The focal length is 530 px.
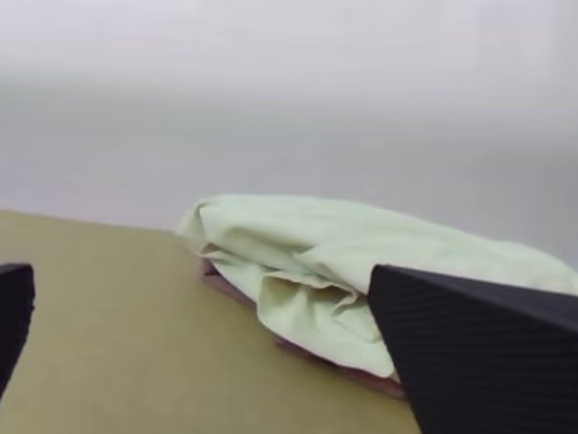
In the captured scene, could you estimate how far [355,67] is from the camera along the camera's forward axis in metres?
0.617

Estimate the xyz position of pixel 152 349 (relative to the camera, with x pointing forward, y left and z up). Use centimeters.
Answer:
(35.2, 9.1, -9.3)

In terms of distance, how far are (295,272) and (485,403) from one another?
12.16 inches

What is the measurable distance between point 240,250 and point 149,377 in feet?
0.405

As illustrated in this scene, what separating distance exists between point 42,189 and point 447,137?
52.0 centimetres

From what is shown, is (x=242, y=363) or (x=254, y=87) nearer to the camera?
(x=242, y=363)

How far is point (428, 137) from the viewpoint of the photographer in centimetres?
65.0

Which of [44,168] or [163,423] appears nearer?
[163,423]

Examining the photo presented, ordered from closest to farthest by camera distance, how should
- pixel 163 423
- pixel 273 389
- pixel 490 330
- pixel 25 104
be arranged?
pixel 490 330
pixel 163 423
pixel 273 389
pixel 25 104

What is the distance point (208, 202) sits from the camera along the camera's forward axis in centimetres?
42.7

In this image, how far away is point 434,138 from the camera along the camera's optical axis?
651 mm

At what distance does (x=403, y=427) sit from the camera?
11.92 inches

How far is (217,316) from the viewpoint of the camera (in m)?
0.411

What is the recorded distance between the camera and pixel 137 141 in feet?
2.040

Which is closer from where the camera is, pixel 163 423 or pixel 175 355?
pixel 163 423

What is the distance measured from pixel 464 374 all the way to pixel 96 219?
62.7 centimetres

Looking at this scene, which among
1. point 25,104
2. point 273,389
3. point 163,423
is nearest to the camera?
point 163,423

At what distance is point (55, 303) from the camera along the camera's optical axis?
38.4 centimetres

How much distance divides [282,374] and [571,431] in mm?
306

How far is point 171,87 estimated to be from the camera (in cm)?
60.6

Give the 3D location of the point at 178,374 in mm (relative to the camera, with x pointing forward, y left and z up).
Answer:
(330, 68, -103)

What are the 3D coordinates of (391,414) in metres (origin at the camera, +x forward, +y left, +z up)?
(0.315, -0.066, -0.124)

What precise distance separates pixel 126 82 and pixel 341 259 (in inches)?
15.16
